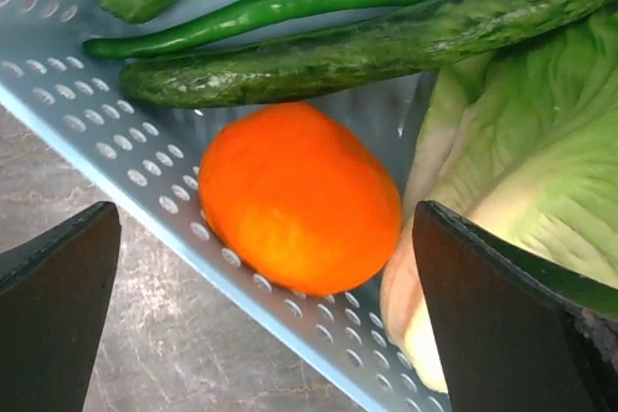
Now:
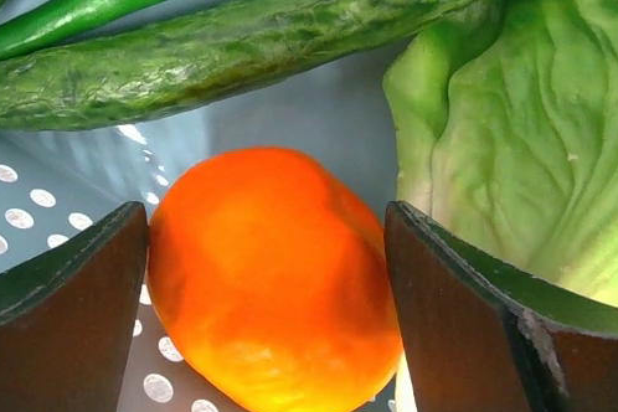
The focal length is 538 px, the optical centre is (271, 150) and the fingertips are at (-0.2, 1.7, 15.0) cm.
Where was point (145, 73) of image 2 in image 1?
[254, 76]
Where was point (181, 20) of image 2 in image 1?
[286, 40]
